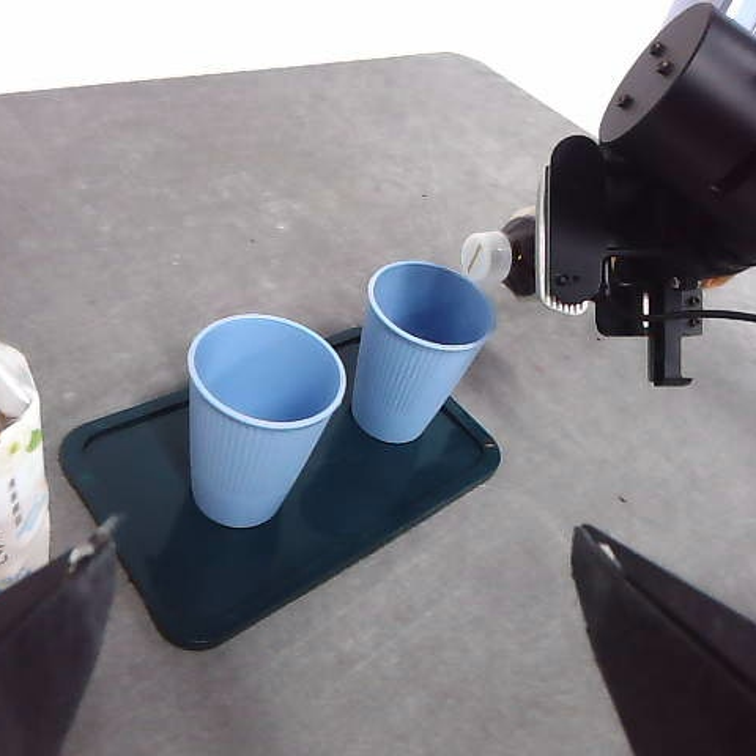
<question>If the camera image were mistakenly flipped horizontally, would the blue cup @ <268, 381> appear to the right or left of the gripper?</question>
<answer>Right.</answer>
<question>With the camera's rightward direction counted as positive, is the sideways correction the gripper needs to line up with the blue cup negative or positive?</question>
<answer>Negative.</answer>
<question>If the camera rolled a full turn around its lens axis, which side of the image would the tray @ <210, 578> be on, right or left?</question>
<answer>Left.</answer>
